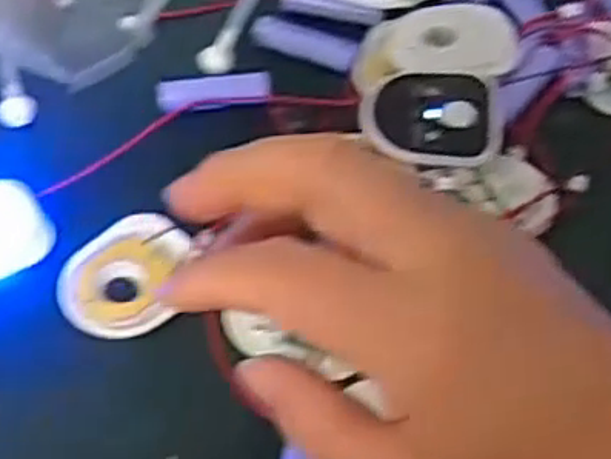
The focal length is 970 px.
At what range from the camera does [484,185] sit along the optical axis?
421 mm

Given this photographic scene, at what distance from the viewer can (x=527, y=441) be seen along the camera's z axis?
0.25 metres

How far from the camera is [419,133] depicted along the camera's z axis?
0.43 m

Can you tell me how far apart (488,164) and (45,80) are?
20.7 centimetres

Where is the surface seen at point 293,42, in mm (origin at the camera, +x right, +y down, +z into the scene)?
(-7, -89, 472)

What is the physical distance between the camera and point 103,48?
471 millimetres

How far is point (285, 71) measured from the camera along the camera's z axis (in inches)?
18.56

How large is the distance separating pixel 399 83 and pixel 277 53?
2.49 inches

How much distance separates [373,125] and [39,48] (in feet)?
0.53

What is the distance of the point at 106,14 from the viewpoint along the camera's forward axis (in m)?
0.49

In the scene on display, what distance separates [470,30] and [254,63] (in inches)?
3.95

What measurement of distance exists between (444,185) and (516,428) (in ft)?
0.53

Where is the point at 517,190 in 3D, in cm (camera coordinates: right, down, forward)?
(9.1, -1.6, 43.4)

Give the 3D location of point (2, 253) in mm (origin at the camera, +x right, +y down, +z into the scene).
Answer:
(-125, 10, 390)

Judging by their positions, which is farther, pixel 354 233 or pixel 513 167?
pixel 513 167

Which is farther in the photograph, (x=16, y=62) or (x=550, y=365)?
(x=16, y=62)

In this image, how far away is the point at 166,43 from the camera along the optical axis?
1.586ft

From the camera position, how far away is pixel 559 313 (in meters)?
0.27

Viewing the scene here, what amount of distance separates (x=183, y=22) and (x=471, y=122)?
0.15m

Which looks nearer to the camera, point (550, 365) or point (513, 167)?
point (550, 365)

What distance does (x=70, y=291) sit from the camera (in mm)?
379
